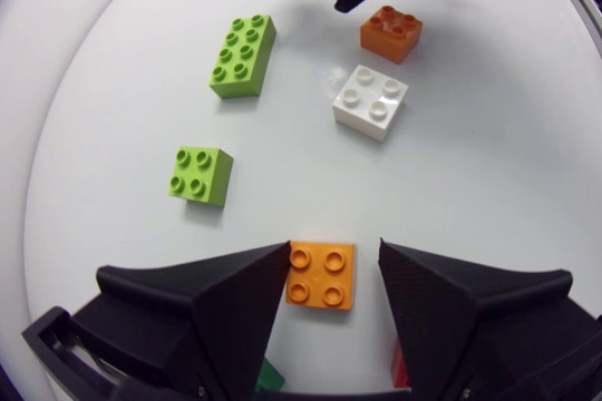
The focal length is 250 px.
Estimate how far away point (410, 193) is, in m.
0.13
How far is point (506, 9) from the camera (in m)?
0.16
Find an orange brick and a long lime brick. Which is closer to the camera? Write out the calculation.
Orange brick: pixel (318, 285), depth ~ 11.0 cm
Long lime brick: pixel (244, 55), depth ~ 14.1 cm
Compare the depths: 11.0 < 14.1
Answer: orange brick
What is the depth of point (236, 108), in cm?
15.7
